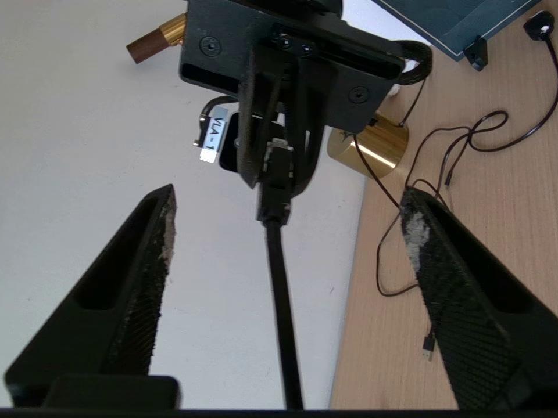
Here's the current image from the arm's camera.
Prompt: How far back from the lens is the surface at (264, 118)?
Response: About 0.155 m

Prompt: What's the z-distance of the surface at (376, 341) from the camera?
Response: About 0.559 m

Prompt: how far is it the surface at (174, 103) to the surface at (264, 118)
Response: About 0.575 m

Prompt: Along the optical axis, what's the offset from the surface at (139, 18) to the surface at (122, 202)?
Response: About -0.145 m

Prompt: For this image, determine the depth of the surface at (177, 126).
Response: About 0.662 m

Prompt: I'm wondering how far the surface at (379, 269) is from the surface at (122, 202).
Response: About 0.422 m

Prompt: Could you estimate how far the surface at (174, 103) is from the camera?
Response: About 0.678 m

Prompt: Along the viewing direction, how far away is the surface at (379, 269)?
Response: About 0.624 m

